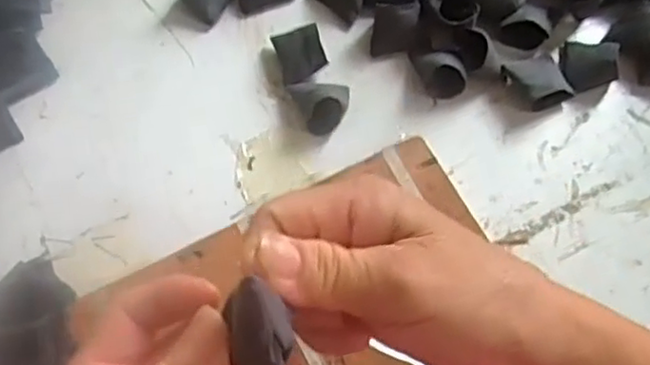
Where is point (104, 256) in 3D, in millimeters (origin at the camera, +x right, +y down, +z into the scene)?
(-146, 49, 425)

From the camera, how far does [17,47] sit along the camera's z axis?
1.492 ft

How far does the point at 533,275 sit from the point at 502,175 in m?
0.239

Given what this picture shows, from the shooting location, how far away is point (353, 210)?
0.748 ft

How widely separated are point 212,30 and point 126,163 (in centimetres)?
12.1

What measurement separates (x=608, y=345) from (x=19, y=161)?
37.6cm

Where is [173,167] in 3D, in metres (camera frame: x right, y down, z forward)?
(-0.105, -0.010, 0.450)

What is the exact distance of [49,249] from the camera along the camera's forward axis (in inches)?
16.64

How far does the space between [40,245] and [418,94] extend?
28.1cm

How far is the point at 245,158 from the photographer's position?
45.7 cm

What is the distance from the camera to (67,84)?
0.466 metres

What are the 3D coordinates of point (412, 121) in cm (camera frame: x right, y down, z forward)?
(6.1, -4.3, 47.3)

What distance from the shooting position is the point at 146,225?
435 mm

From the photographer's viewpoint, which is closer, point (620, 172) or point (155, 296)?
point (155, 296)

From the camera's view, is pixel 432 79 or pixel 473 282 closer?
pixel 473 282

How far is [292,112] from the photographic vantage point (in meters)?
0.469

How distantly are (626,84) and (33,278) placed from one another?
0.429 meters

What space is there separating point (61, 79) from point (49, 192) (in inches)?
3.41

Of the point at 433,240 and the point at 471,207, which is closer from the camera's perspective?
the point at 433,240

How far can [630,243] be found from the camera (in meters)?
0.454

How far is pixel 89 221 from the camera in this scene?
0.434m
